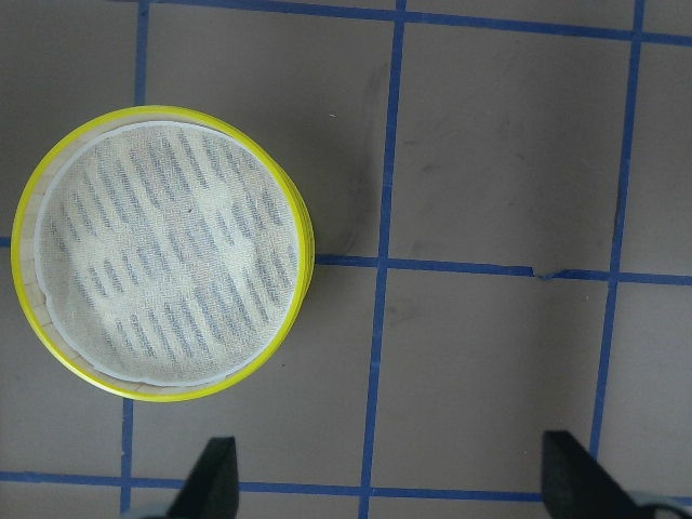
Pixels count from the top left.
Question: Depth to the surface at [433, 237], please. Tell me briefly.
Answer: About 49.6 cm from the camera.

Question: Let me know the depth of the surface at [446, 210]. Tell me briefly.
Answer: I'd say 49.4 cm.

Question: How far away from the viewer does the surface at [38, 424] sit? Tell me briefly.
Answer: The surface at [38, 424] sits about 49.7 cm away.

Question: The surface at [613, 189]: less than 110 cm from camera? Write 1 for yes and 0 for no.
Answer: 1

